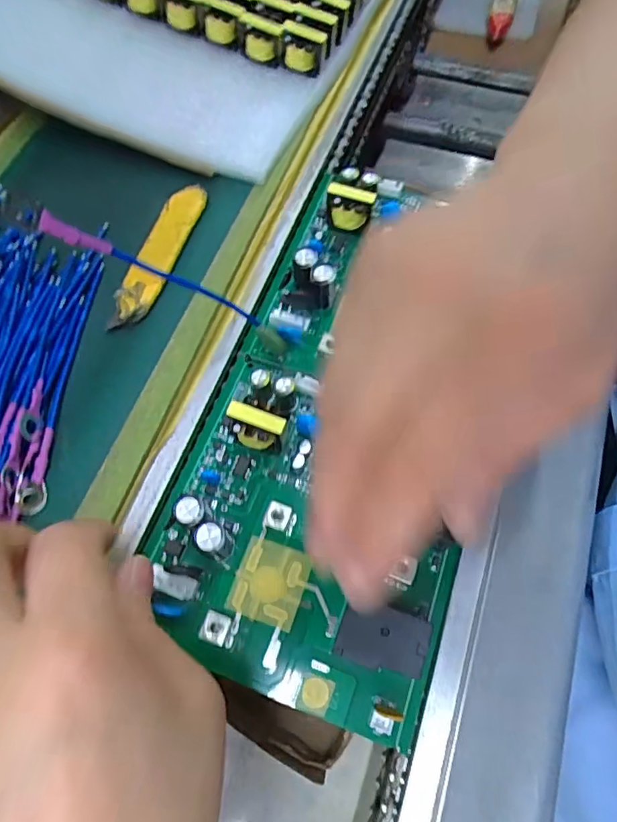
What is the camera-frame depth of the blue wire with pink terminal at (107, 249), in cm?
20.3
